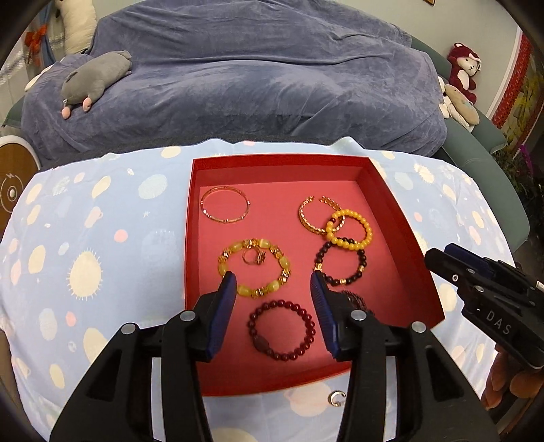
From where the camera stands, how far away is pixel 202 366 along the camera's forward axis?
0.483ft

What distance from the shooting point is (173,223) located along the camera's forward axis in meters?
0.232

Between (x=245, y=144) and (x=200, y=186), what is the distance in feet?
0.379

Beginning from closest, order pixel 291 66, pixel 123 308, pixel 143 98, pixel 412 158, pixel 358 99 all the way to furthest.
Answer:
pixel 123 308
pixel 412 158
pixel 143 98
pixel 358 99
pixel 291 66

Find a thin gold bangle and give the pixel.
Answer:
[224,209]

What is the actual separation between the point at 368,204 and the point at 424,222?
0.119 metres

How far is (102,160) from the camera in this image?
278mm

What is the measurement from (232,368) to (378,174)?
285 millimetres

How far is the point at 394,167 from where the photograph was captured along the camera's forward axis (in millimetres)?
359

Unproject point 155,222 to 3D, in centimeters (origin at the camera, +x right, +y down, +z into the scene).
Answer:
(-14.3, 0.2, 22.9)

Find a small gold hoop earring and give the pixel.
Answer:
(337, 398)

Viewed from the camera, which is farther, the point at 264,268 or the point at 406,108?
the point at 406,108

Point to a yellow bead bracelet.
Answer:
(350, 228)

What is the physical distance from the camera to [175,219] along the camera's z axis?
0.235 m

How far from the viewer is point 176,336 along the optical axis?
2.48 inches

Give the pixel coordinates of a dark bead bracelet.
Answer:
(342,265)

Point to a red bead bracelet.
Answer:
(282,330)

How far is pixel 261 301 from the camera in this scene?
19.4cm

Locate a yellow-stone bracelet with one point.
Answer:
(255,272)

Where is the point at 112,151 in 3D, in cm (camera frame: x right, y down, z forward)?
(-66.1, -28.6, 64.0)

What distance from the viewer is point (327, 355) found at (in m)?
0.166

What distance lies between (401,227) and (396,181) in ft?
0.513

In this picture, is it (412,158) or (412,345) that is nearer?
(412,345)
